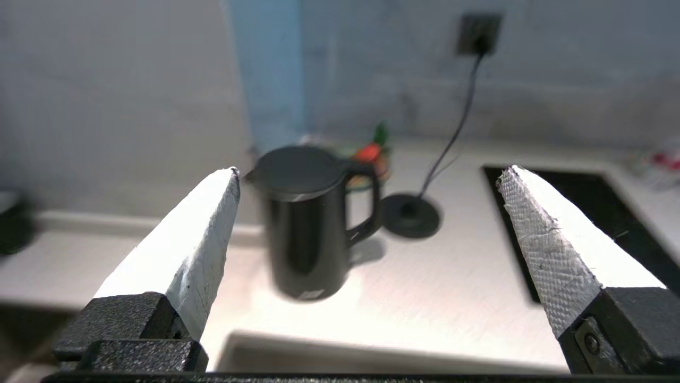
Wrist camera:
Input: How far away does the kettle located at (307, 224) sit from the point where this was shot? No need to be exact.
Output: 48 centimetres.
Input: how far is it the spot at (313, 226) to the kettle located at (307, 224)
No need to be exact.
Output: 1 centimetre.
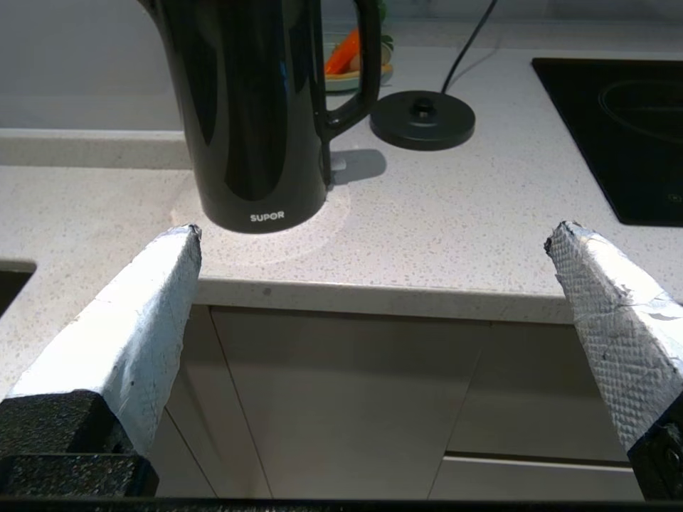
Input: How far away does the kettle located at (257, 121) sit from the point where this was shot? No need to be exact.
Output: 39 centimetres.
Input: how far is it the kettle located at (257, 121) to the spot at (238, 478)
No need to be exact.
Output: 68 centimetres.
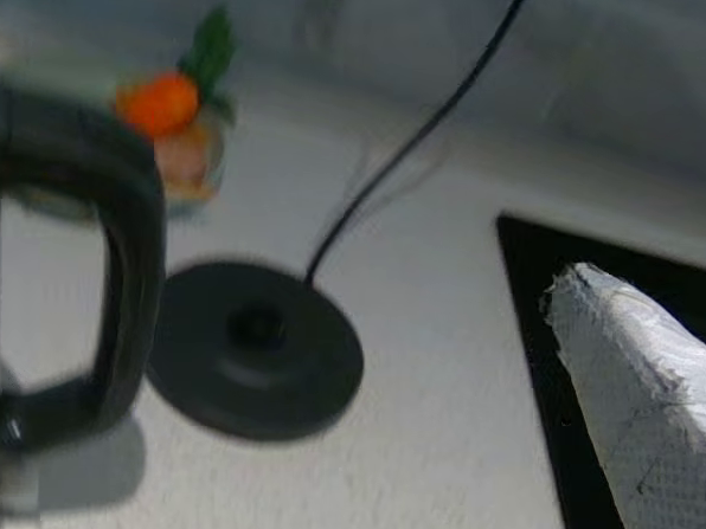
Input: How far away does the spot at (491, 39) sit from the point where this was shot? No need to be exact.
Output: 61 centimetres.
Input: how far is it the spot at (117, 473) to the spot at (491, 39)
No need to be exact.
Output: 42 centimetres.
